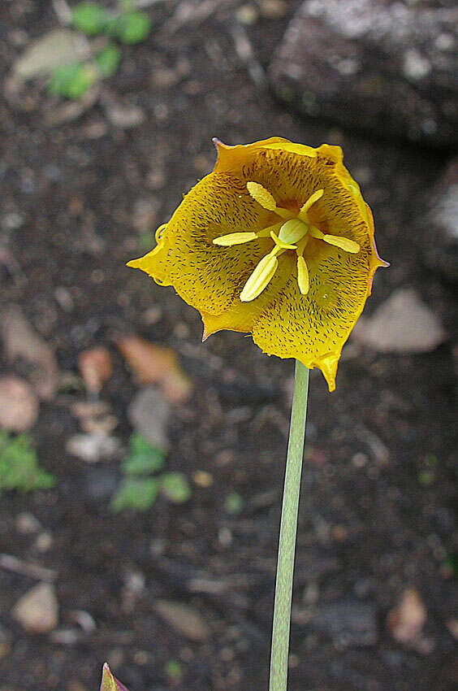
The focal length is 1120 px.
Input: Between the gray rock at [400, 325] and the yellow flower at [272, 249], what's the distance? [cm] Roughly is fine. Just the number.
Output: 13
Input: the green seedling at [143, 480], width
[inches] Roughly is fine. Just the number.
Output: 1
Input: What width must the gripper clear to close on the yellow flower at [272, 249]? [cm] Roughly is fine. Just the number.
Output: 4
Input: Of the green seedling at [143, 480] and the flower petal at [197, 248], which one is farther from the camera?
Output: green seedling
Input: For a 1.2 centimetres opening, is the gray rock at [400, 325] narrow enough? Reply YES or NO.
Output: NO
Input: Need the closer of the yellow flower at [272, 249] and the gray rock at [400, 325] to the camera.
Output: yellow flower
